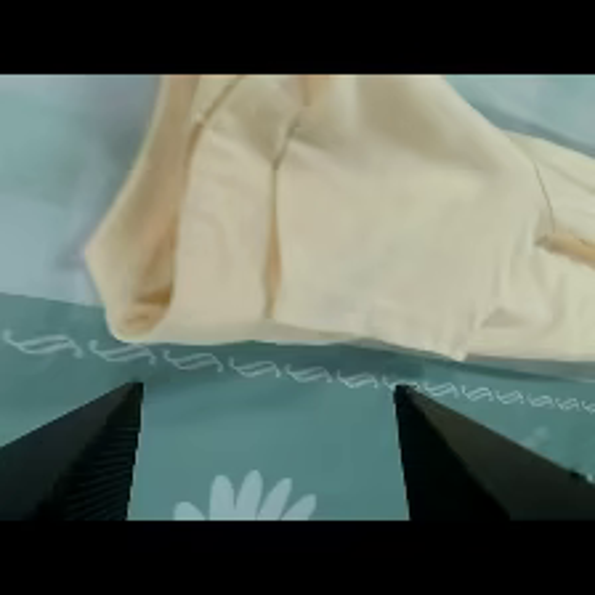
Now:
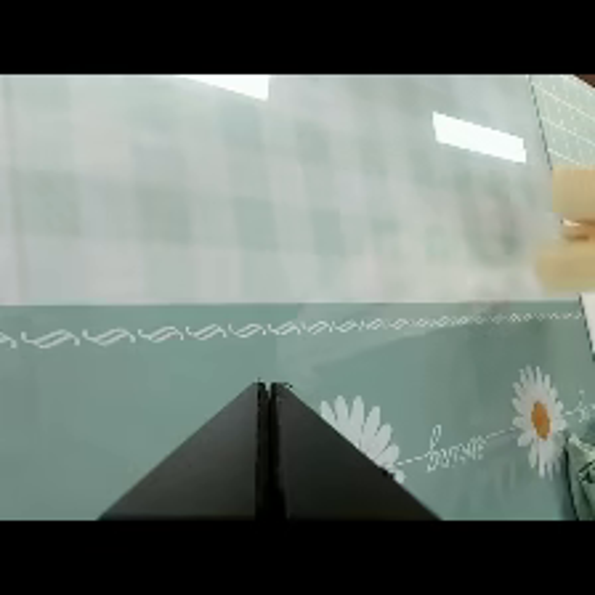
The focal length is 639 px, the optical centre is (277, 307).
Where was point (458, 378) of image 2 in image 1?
out of view
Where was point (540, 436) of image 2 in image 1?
out of view
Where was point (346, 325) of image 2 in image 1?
out of view
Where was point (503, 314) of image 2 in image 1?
out of view
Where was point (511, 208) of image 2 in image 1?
out of view
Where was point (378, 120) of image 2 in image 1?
out of view
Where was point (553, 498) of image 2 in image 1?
out of view
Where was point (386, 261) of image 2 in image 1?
out of view
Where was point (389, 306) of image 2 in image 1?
out of view
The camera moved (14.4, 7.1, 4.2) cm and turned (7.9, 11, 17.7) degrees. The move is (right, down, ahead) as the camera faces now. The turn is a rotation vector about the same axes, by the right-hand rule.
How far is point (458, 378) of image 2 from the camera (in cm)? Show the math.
Match in image 1: out of view, so can't triangulate
Depth: about 60.1 cm
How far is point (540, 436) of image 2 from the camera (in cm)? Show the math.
Match in image 1: out of view, so can't triangulate
Depth: about 68.3 cm
